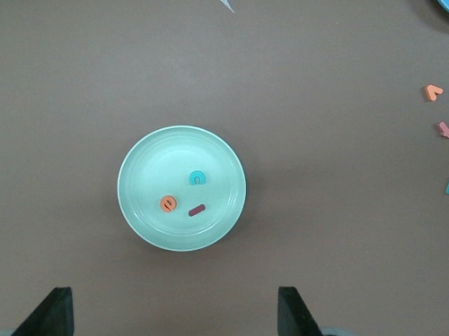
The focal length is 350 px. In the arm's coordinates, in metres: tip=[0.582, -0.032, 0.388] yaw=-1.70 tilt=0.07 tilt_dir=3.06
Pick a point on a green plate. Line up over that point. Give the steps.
Green plate: at (141, 214)
Going straight down, the gripper lands at: (191, 165)
Gap right in the image: about -0.081 m
Gap up in the image: about -0.076 m
Image right, in the arm's axes = (cos(yaw), sin(yaw)) = (cos(-1.70), sin(-1.70)) = (-0.129, -0.992)
Image up, in the arm's axes = (-sin(yaw), cos(yaw)) = (0.992, -0.129)
Move = gap right * image right + gap up * image up = -0.081 * (-0.129, -0.992) + (-0.076) * (0.992, -0.129) = (-0.065, 0.090) m
Target = tip + move = (0.582, -0.032) + (-0.065, 0.090) = (0.517, 0.058) m
Distance to move = sqrt((-0.065)^2 + 0.090^2) = 0.111 m
Lined up already (within 0.02 m)? 0.111 >= 0.02, so no
